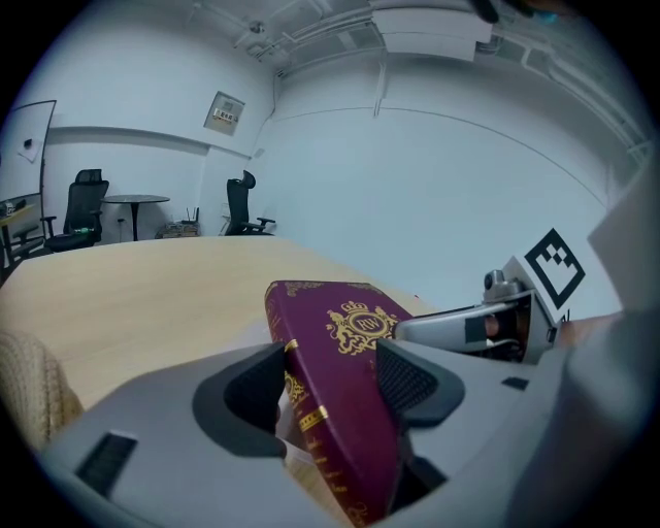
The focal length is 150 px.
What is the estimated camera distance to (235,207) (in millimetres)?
1419

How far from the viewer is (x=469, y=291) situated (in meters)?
0.994

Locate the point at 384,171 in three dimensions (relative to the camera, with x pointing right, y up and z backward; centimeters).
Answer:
(47.3, 83.3, -120.6)

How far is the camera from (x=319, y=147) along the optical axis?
1479 millimetres

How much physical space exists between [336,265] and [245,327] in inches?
17.22

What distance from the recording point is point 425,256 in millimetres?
1151

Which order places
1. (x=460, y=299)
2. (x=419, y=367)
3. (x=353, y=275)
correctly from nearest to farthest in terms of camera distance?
(x=419, y=367) → (x=353, y=275) → (x=460, y=299)

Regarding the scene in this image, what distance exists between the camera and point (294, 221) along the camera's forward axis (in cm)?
177.8

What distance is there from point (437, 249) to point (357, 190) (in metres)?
0.872

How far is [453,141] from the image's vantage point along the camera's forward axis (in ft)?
2.849

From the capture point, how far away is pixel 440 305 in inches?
44.27

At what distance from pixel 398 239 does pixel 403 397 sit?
1330mm

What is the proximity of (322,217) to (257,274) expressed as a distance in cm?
135.3

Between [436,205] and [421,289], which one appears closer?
[436,205]

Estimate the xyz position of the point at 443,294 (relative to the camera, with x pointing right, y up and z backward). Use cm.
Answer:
(93.3, -23.2, -110.6)

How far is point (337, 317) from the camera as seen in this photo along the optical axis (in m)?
0.120

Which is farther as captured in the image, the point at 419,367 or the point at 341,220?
the point at 341,220
